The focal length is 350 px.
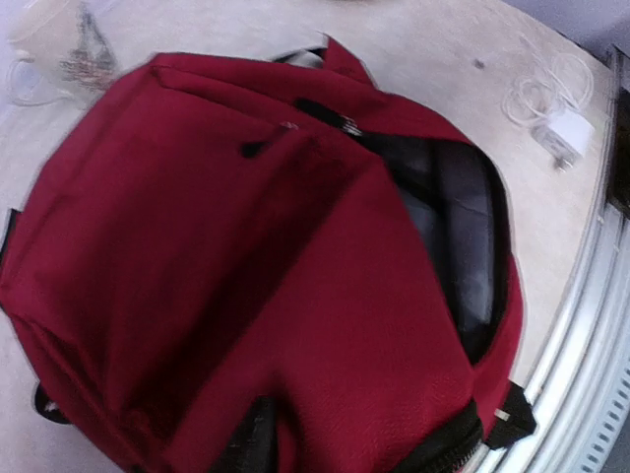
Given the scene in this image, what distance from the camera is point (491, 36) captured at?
33.9cm

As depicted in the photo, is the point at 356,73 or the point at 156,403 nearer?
the point at 156,403

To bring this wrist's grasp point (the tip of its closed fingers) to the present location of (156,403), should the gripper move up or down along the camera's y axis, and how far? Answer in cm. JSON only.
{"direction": "down", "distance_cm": 6.0}

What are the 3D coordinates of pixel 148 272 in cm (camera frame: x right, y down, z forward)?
(-11.9, 2.5, 22.6)

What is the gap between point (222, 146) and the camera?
0.254 metres

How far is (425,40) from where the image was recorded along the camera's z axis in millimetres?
336

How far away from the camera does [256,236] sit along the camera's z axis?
227 millimetres

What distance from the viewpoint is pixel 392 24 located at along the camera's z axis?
0.345 metres

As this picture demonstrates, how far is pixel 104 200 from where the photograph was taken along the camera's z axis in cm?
24.6

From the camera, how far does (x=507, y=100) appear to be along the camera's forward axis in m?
0.307

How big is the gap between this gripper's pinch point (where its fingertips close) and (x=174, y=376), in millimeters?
151

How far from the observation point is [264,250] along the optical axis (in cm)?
22.4

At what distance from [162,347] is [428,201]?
20.3 cm

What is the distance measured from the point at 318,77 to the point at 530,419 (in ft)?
0.995

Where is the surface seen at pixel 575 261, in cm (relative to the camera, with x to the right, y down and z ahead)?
(23.4, 2.2, 25.3)

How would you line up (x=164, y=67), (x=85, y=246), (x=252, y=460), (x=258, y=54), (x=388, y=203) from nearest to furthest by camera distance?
(x=252, y=460) < (x=388, y=203) < (x=85, y=246) < (x=164, y=67) < (x=258, y=54)

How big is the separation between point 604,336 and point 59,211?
0.494 meters

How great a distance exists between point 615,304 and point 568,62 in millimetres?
306

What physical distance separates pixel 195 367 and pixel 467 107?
0.325m

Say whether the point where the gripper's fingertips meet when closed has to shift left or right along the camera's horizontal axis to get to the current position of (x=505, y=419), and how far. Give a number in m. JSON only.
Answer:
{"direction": "right", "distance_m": 0.132}

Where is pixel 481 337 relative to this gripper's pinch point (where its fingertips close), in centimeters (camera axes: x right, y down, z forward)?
(9.2, 0.5, 8.0)

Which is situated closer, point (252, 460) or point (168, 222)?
point (252, 460)

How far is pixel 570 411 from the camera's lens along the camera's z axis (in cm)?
21.4

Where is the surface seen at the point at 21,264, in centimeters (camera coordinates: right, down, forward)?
(-25.1, 2.3, 22.1)

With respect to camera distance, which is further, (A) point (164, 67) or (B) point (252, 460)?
(A) point (164, 67)

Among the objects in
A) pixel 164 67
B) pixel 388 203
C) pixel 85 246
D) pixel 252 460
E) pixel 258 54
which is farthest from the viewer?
pixel 258 54

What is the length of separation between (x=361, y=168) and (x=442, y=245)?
0.074 meters
